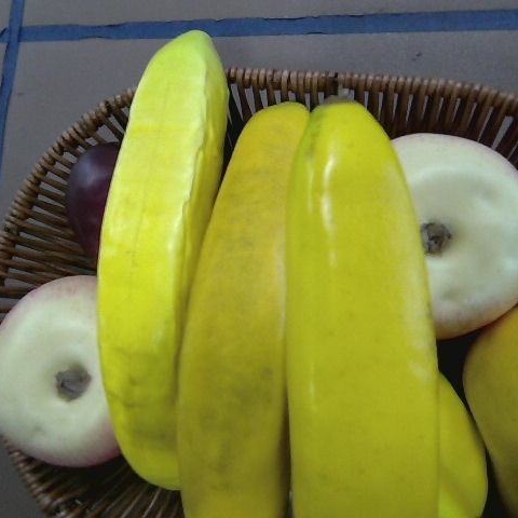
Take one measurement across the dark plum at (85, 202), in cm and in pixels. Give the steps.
Actual size ≈ 4.5 cm
Edge pixels: (78, 242), (97, 144)
Size in pixels = √((97 − 78)² + (242 − 144)²) = 100 px
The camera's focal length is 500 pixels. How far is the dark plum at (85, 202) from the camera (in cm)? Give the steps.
Depth = focal length × actual size / size in pixels = 500 × 4.5 / 100 = 22.5 cm
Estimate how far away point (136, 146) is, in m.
0.18
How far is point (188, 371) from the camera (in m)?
0.16
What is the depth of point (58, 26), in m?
0.30
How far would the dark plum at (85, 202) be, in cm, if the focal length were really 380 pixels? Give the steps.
Depth = focal length × actual size / size in pixels = 380 × 4.5 / 100 = 17.1 cm
